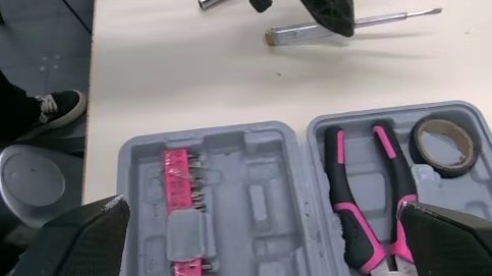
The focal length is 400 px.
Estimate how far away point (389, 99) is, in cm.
29.3
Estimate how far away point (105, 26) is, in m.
0.348
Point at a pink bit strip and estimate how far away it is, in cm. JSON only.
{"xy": [187, 272], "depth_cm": 22.5}
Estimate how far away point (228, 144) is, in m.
0.269
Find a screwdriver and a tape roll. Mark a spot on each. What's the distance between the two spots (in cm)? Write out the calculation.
Screwdriver: pixel (289, 35), depth: about 32.8 cm
Tape roll: pixel (432, 126), depth: about 26.5 cm
Difference in the image plane: about 12.2 cm
Depth difference = 32.8 - 26.5 = 6.3 cm
Distance = sqrt(difference in the image plane^2 + depth difference^2) = sqrt(12.2^2 + 6.3^2) = 13.7 cm
